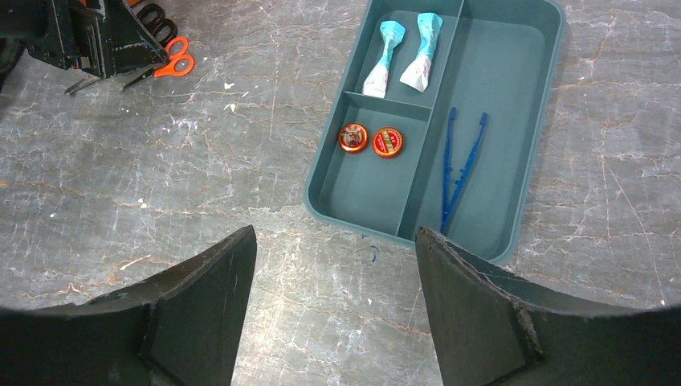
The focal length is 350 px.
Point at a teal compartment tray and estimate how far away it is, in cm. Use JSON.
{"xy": [374, 195], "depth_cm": 28.6}
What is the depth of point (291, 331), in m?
0.28
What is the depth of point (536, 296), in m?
0.07
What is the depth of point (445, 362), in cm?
10.9
